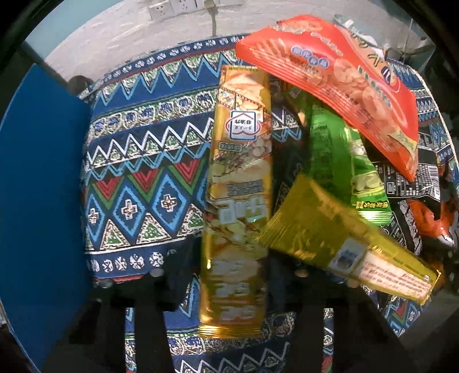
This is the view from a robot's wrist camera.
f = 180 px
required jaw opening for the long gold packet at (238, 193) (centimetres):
4
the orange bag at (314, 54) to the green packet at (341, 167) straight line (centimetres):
7
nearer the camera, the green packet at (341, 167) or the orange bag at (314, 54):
orange bag
